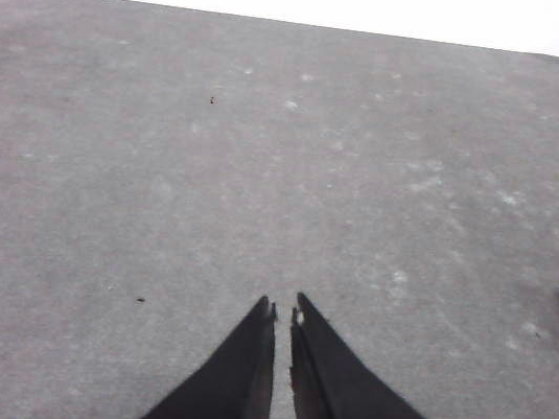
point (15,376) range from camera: 0.22 m.
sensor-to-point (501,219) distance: 0.36 m.
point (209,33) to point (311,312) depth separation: 0.50 m.
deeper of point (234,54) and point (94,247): Point (234,54).
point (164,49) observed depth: 0.55 m.
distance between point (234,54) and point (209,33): 0.08 m.
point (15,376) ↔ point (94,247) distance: 0.09 m.
